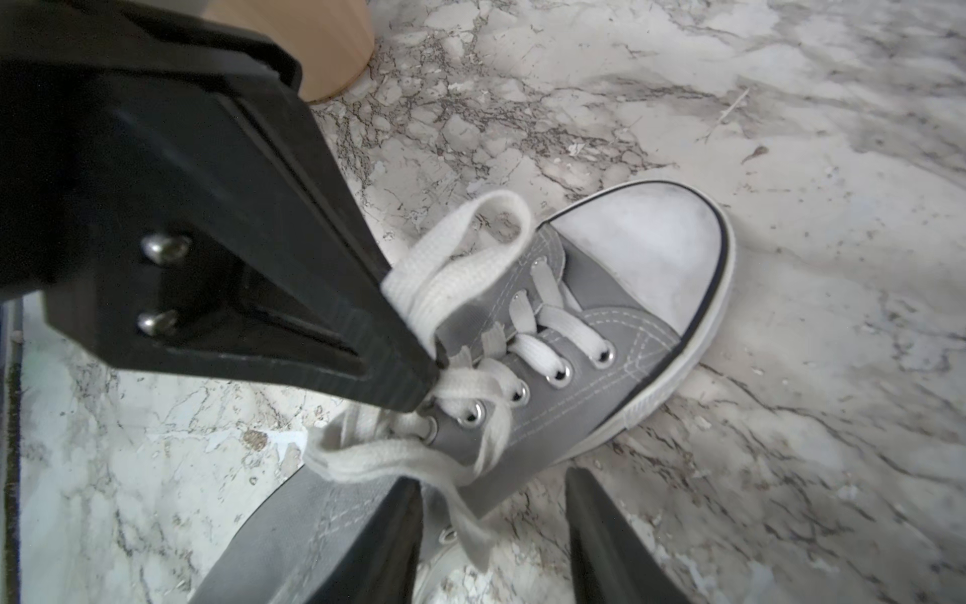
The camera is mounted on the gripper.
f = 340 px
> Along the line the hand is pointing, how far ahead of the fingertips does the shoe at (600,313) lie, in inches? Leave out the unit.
1.7
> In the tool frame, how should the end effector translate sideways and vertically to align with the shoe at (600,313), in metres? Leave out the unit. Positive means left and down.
[-0.040, -0.030]
